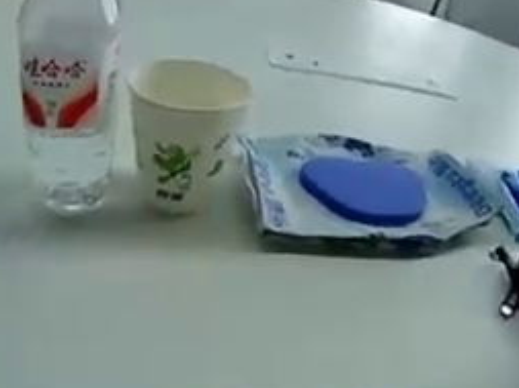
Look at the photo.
Comparing the bottle with the paper cup, the nearer to the camera is the bottle.
At its longest, the paper cup measures roughly 9.6 centimetres.
